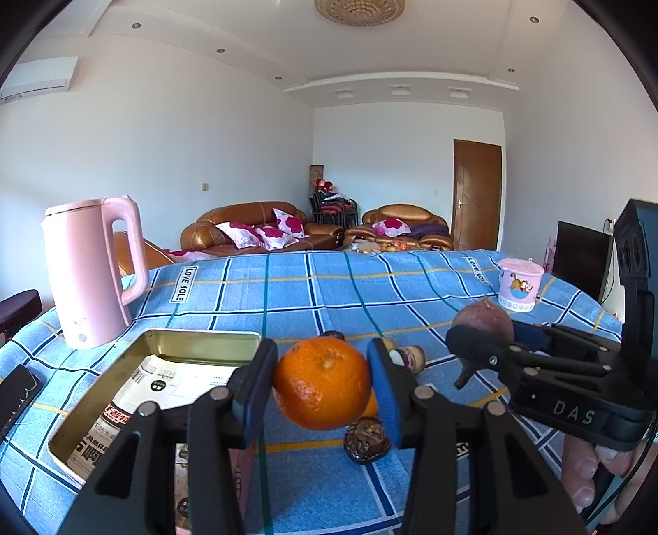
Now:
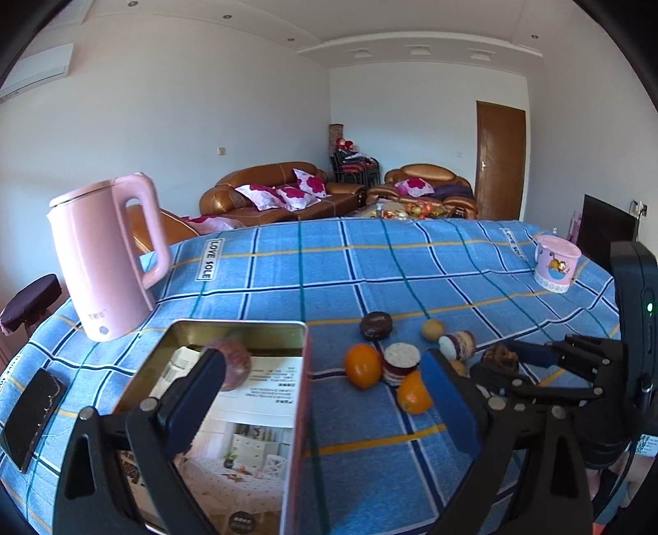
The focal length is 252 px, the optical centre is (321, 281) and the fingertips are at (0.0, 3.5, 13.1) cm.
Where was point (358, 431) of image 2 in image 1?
[304, 432]
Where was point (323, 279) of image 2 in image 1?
[286, 305]
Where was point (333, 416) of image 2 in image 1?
[282, 418]
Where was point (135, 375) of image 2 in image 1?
[102, 375]
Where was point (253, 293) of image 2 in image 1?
[221, 315]
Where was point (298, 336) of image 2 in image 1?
[254, 346]
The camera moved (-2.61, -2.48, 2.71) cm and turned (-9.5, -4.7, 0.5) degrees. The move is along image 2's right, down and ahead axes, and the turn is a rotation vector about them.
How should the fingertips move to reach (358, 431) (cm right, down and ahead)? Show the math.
In image 1: (304, 432)
Lens distortion: noticeable, but triangulation still works here
Without the rotation = (304, 432) rotated by (9.5, 4.7, -0.5) degrees = (326, 380)
Shift in y = 380 - 431 = -51 px
Pixels from centre = 380 - 281 = 99 px
Depth = (focal length · move down - pixels from centre · move ahead) / shift = (252 · (-2.48) - 99 · 2.71) / (-51) = (-624.96 - 268.29) / (-51) = -893.25 / (-51) = 17.5 cm
Right of the camera ≈ 3.0 cm
Down from the camera ≈ 12.0 cm
Offset = (right, down, depth) - fingertips = (3.0, 12.0, 17.5) - (0.0, 3.5, 13.1) = (3.0, 8.5, 4.4) cm
Is that point where the fingertips would close? no
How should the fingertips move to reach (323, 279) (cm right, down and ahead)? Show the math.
In image 1: (286, 305)
Lens distortion: too large to triangulate
Depth ≈ 37.1 cm
Right of the camera = (x - centre x) · depth / focal length = (323 - 321) · 37.1 / 252 = 0.3 cm
Down from the camera = (y - centre y) · depth / focal length = (279 - 281) · 37.1 / 252 = -0.3 cm
Offset = (right, down, depth) - fingertips = (0.3, -0.3, 37.1) - (0.0, 3.5, 13.1) = (0.3, -3.8, 24.0) cm
Is that point where the fingertips would close? no
